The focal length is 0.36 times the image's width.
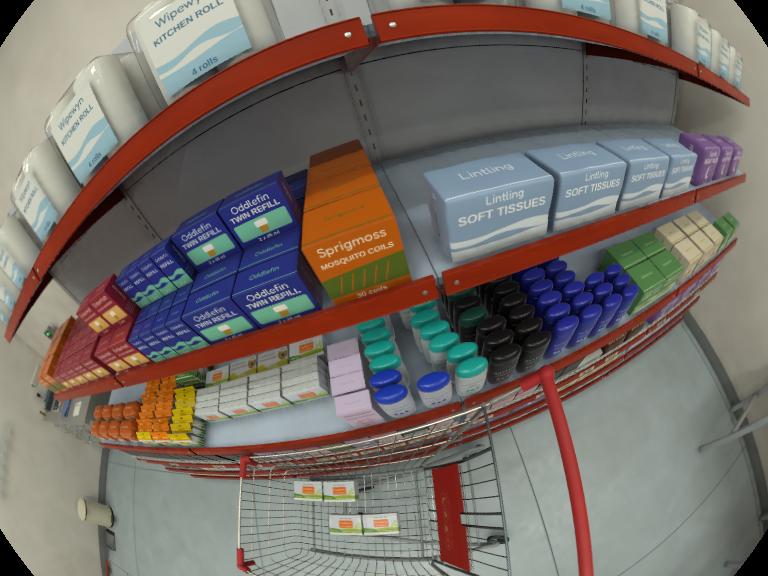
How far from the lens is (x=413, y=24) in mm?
222

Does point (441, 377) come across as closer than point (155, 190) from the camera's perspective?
Yes

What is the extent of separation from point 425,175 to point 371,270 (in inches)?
7.24

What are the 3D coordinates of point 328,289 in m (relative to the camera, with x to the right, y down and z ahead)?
(-0.087, 0.002, 0.425)

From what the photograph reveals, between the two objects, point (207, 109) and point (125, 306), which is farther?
point (125, 306)

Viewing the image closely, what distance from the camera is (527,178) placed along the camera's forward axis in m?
0.36

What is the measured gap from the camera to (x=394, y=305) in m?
0.45

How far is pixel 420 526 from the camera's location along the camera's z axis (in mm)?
651

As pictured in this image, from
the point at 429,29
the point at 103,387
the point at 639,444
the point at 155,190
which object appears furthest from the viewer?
the point at 639,444

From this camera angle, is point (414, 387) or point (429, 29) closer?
point (429, 29)

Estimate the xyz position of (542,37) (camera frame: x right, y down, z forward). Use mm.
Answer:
(534, -844, 528)

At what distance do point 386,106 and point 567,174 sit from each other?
0.57 metres

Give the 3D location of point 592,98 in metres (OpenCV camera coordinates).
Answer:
(0.852, -0.774, 0.690)

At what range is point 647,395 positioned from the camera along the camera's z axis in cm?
100.9

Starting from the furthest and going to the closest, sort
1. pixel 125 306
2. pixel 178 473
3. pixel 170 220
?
pixel 178 473, pixel 170 220, pixel 125 306

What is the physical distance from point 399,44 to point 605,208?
0.68 m

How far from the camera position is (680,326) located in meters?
1.14

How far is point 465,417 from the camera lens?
822mm

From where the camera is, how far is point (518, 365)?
58.1 cm

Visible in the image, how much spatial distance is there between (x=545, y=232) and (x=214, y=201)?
3.167 feet

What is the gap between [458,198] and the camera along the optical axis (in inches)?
14.25

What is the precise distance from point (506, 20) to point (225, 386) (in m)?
1.07

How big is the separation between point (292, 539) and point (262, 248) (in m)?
1.64
